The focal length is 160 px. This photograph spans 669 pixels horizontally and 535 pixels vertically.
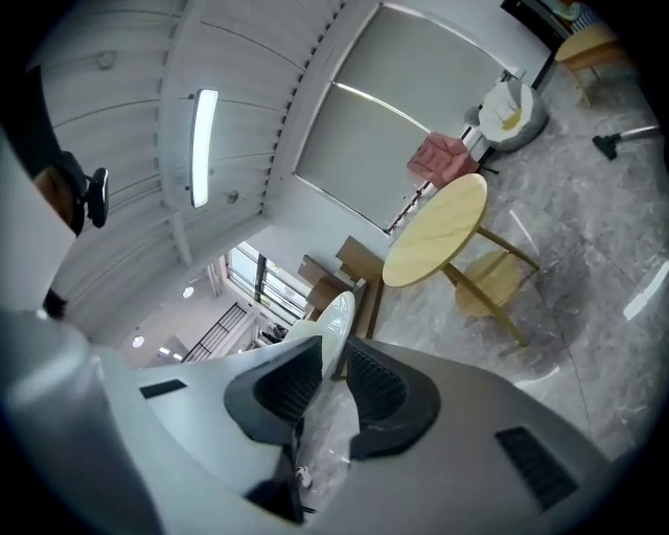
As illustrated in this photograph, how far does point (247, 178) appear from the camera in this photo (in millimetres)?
2220

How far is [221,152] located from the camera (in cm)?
145.8

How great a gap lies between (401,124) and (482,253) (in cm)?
204.0

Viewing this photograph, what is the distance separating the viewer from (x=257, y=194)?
109.18 inches

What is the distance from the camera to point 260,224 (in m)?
3.148

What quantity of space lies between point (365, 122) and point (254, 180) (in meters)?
2.037

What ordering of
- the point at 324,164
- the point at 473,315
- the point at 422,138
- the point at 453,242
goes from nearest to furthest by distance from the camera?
the point at 453,242 → the point at 473,315 → the point at 422,138 → the point at 324,164

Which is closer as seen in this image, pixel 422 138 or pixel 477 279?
pixel 477 279

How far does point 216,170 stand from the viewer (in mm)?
1590

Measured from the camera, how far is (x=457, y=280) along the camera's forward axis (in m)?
0.510

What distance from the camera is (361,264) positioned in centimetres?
311.5

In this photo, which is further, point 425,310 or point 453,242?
point 425,310

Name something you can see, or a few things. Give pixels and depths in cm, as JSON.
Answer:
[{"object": "table", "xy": [433, 246], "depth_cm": 46.5}]

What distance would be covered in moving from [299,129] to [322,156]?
0.599m

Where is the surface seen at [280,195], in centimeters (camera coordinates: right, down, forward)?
(-110.3, -137.6, 299.3)

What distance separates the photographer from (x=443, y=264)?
0.374 metres

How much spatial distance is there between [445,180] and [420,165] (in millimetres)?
566

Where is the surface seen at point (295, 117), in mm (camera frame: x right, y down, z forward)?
(-615, -2271, 1909)
